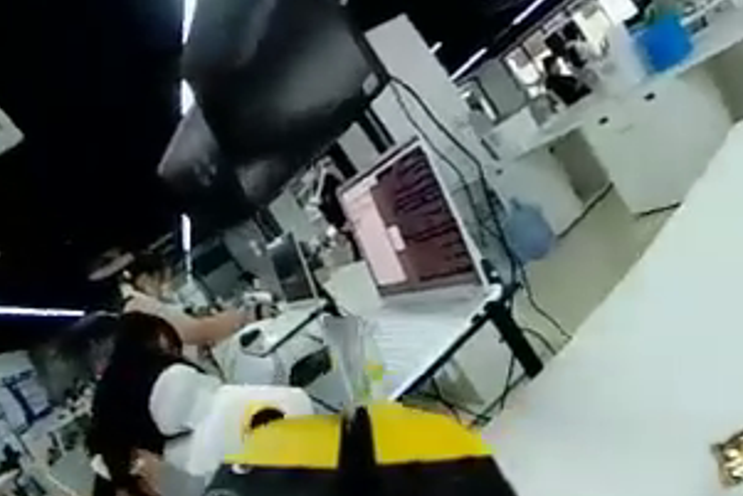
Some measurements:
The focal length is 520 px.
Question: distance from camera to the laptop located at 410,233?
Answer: 0.787 metres

